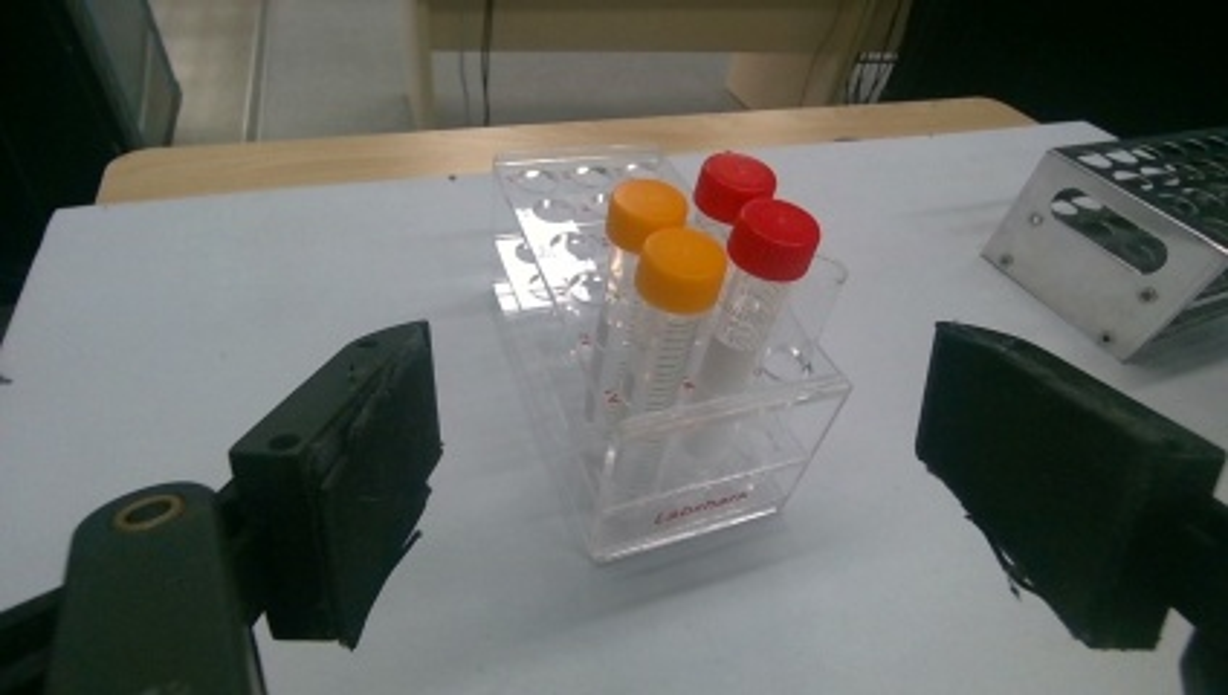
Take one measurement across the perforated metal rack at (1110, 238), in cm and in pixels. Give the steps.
True size: about 12.1 cm
Edge pixels: (1099, 145), (1125, 358)
Apparent size = sqrt((1125 - 1099)^2 + (358 - 145)^2) = 215 px
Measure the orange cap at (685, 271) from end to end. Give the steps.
True size: about 1.9 cm
Edge pixels: (642, 260), (721, 280)
Apparent size = sqrt((721 - 642)^2 + (280 - 260)^2) = 81 px
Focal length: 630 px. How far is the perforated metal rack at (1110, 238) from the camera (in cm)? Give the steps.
Distance from the camera = focal length * true size / apparent size = 630 * 12.1 / 215 = 35.5 cm
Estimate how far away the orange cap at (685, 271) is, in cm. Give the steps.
Distance from the camera = focal length * true size / apparent size = 630 * 1.9 / 81 = 14.8 cm
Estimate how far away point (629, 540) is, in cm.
21.7
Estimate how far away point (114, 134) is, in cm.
116.4
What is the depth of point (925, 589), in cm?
22.7
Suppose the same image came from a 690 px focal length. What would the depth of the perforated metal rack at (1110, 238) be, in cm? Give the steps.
Distance from the camera = focal length * true size / apparent size = 690 * 12.1 / 215 = 38.8 cm
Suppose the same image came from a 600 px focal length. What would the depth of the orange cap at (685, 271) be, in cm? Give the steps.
Distance from the camera = focal length * true size / apparent size = 600 * 1.9 / 81 = 14.1 cm
